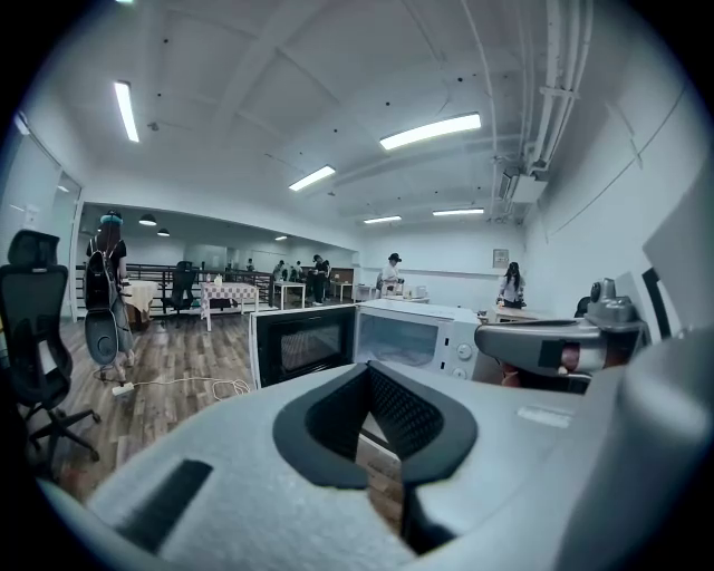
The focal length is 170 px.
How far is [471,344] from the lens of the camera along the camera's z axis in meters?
0.407

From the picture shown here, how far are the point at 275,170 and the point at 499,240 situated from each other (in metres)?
6.262

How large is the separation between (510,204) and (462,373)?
4566 mm

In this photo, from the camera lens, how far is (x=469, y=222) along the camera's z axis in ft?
14.657

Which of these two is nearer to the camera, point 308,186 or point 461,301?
point 308,186

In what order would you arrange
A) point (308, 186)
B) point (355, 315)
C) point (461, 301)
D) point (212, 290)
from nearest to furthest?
point (355, 315), point (212, 290), point (308, 186), point (461, 301)

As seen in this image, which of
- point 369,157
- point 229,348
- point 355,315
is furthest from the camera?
point 369,157

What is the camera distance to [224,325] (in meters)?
2.574

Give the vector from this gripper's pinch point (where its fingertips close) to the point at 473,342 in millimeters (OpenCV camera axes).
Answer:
(303, 116, 294)

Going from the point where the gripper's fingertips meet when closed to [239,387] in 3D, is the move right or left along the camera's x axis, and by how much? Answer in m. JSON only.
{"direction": "left", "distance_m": 1.163}

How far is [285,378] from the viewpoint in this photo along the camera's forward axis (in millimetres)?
403

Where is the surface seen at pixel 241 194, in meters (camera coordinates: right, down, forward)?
(-2.805, -2.047, 3.179)

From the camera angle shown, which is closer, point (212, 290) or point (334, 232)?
point (212, 290)

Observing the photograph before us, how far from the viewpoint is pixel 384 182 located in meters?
3.720

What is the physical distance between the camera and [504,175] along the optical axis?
1962mm

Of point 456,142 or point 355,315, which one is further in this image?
point 456,142

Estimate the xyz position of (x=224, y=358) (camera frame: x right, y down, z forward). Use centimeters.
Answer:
(-167.1, 93.6, 161.7)

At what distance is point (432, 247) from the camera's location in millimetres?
5161

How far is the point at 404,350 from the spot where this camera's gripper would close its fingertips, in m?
0.649

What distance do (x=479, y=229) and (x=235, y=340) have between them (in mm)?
6327

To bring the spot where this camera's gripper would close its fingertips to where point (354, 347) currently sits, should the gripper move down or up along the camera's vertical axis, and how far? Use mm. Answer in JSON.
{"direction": "down", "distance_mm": 197}

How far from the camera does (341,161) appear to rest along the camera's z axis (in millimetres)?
3140

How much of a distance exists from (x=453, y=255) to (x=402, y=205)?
219.0 cm

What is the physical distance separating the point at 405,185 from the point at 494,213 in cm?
262.4

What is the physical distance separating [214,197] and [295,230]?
7.181ft

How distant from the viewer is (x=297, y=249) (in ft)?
18.592

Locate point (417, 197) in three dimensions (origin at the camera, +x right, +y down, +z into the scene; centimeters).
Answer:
(154.2, -232.6, 424.0)
